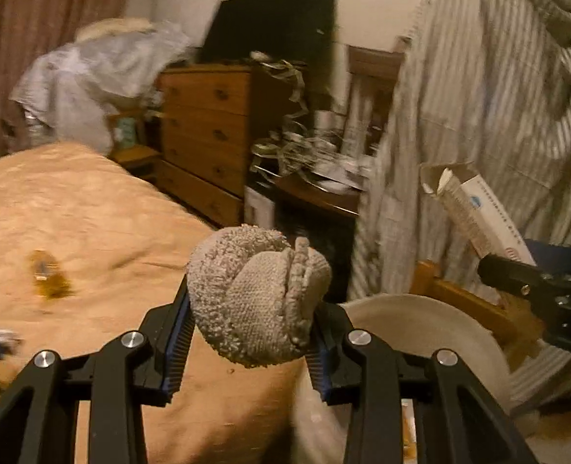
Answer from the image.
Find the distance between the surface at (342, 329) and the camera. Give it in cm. Approx. 8.2 cm.
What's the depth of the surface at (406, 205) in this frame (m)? Approx. 0.738 m.
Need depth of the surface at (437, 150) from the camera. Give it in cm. Approx. 67.3 cm.
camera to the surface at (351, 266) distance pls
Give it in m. Approx. 0.921 m.
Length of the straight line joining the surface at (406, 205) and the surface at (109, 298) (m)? Approx. 0.693 m.
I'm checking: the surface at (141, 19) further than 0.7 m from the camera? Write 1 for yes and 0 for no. 1
